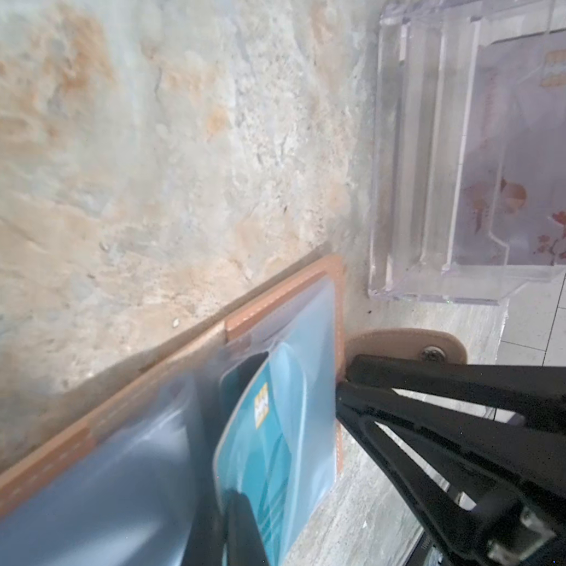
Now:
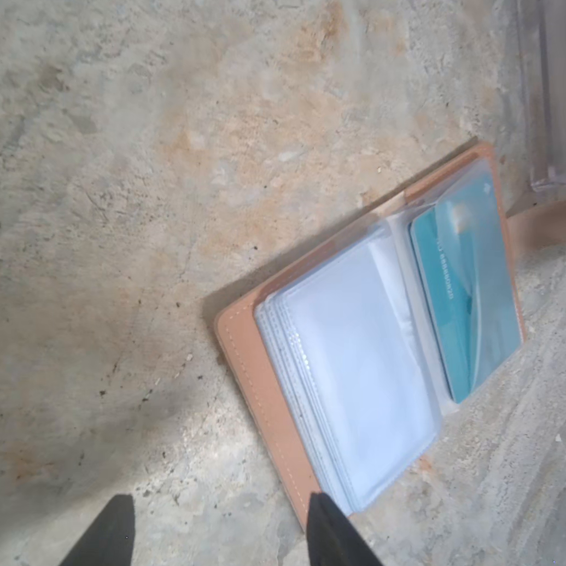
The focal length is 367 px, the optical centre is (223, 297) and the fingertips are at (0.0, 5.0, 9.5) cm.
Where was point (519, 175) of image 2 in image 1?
[358, 283]
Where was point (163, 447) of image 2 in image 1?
out of view
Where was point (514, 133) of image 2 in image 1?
[358, 237]
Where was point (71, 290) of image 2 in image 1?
out of view
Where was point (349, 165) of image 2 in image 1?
[118, 329]
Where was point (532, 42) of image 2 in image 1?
[388, 126]
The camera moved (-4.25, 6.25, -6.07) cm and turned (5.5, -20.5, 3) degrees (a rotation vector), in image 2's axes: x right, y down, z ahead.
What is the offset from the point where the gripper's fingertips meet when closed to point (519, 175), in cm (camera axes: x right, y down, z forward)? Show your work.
In image 1: (358, 283)
Lens distortion: small
Corrected for the turn = (358, 283) rotated by (-5.5, 20.5, -3) degrees = (538, 307)
Disparity in y = 307 - 175 = 132 px
Pixels from centre = 307 - 297 = 10 px
Depth = (focal length · move down - pixels from centre · move ahead) / disparity = (367 · 6.25 - 10 · (-6.07)) / 132 = (2293.75 - (-60.7)) / 132 = 2354.45 / 132 = 17.8 cm
Right of the camera ≈ 14.5 cm
Down from the camera ≈ -5.6 cm
From the fingertips = (right, down, depth) - fingertips = (14.5, -5.6, 17.8) - (0.0, 5.0, 9.5) = (14.5, -10.6, 8.3) cm
If I closed now, would that point be between the fingertips? no
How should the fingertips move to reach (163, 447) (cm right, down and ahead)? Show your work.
In image 1: out of view, so can't triangulate
Estimated depth ≈ 12.1 cm
Right of the camera ≈ -1.9 cm
Down from the camera ≈ 4.6 cm
From the fingertips = (right, down, depth) - fingertips = (-1.9, 4.6, 12.1) - (0.0, 5.0, 9.5) = (-1.9, -0.4, 2.6) cm
If I closed now, would that point be between the fingertips? no
